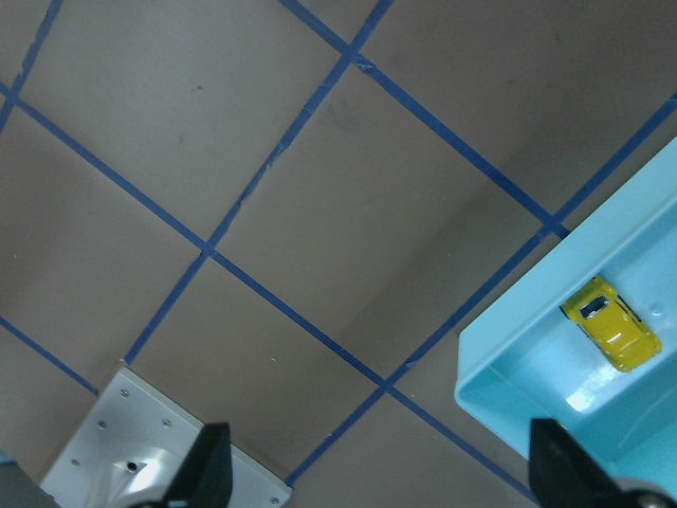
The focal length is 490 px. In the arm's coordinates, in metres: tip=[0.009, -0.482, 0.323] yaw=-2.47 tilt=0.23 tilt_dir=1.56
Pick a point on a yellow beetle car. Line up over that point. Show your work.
Yellow beetle car: pixel (598, 309)
Spot straight below the gripper: (403, 222)
Error right in the image ≈ 0.174 m
Error up in the image ≈ -0.068 m
Image right, in the arm's axes = (cos(yaw), sin(yaw)) = (cos(-2.47), sin(-2.47)) = (-0.783, -0.622)
Image up, in the arm's axes = (-sin(yaw), cos(yaw)) = (0.622, -0.783)
Move = error right * image right + error up * image up = 0.174 * (-0.783, -0.622) + (-0.068) * (0.622, -0.783) = (-0.179, -0.055) m
Target = tip + move = (0.009, -0.482) + (-0.179, -0.055) = (-0.170, -0.537) m
Length of the move = sqrt((-0.179)^2 + (-0.055)^2) = 0.187 m
Lined up before the move (within 0.02 m)? 0.187 >= 0.02, so no
